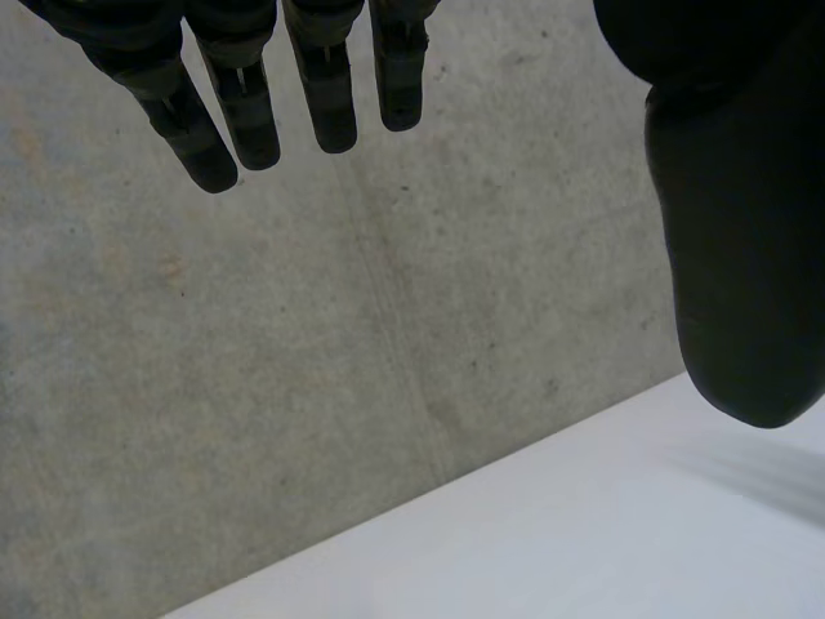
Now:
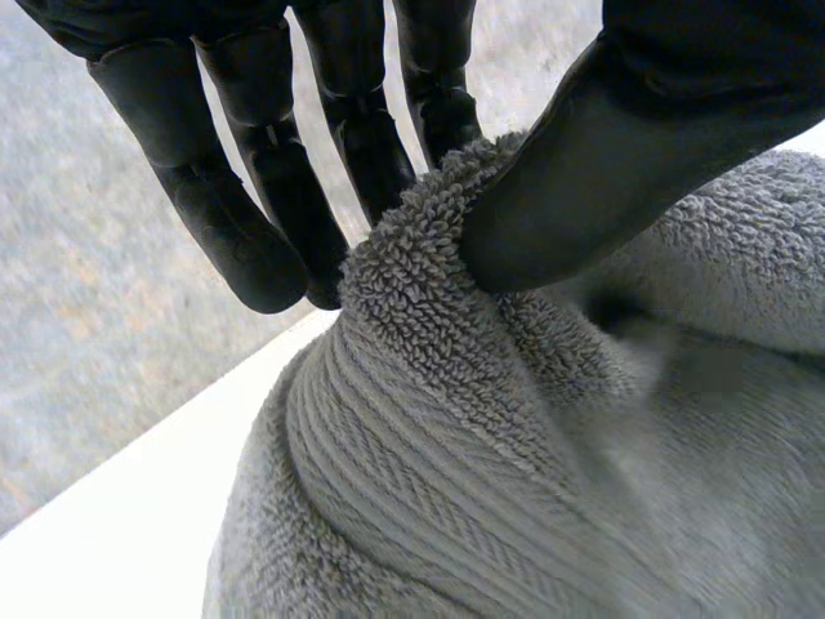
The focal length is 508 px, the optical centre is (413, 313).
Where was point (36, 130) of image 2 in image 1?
[218, 322]
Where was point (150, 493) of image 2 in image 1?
out of view
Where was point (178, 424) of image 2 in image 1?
[242, 595]
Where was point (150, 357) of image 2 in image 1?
[238, 523]
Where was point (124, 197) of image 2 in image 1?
[263, 383]
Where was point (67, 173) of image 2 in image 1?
[228, 357]
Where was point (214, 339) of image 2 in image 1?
[296, 517]
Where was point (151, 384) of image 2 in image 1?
[230, 547]
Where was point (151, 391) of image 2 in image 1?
[228, 553]
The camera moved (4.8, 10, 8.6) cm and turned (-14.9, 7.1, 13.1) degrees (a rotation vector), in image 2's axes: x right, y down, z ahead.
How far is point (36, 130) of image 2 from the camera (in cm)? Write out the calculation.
Match in image 1: (218, 322)
Lens distortion: small
Corrected for the turn = (218, 322) rotated by (14.9, -7.1, -13.1) degrees = (130, 241)
Shift in y = 241 - 130 = 111 px
Pixels from centre = 241 - 313 = -72 px
Depth = (focal length · move down - pixels from centre · move ahead) / shift = (508 · 10 - (-72) · 8.6) / 111 = (5080 - (-619.2)) / 111 = 5699.2 / 111 = 51.3 cm
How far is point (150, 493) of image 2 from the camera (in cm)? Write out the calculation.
Match in image 1: out of view, so can't triangulate
Depth by eye ≈ 51.3 cm
